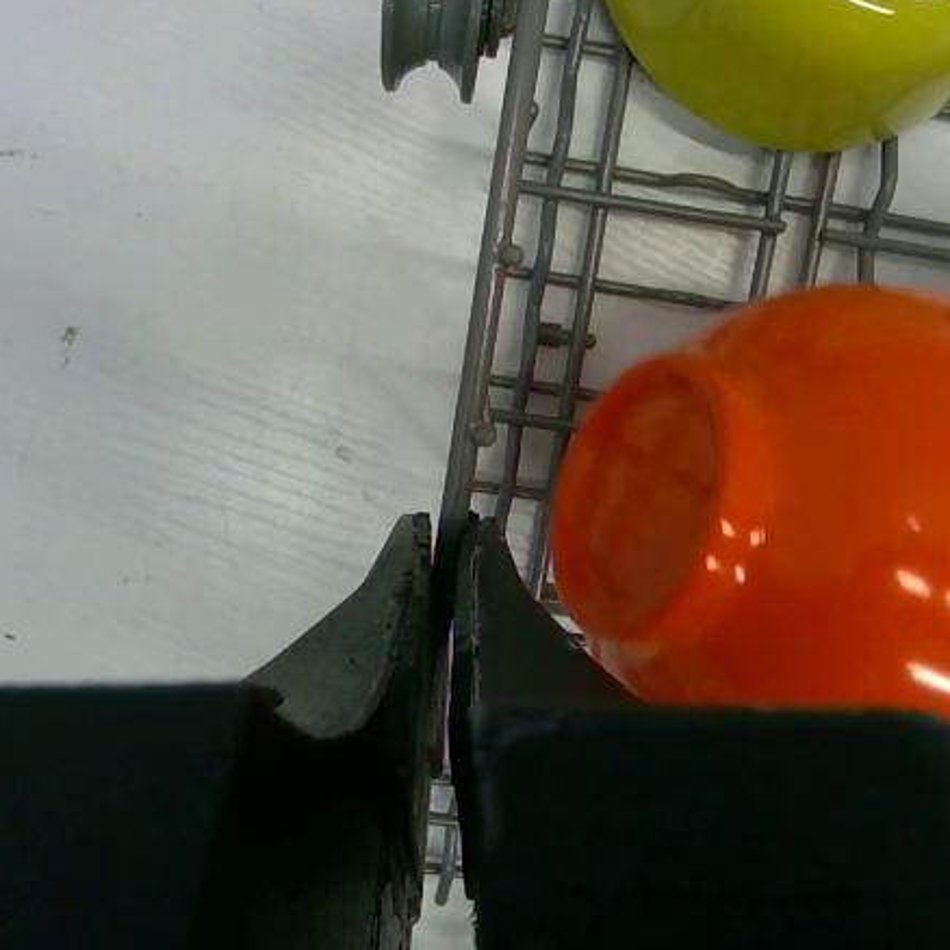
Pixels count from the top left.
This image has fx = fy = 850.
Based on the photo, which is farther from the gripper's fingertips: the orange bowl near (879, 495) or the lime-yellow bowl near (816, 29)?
the lime-yellow bowl
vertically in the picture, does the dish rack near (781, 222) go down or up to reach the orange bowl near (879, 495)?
down
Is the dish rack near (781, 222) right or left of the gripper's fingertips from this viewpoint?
right
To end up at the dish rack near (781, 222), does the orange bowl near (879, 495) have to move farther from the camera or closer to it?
farther
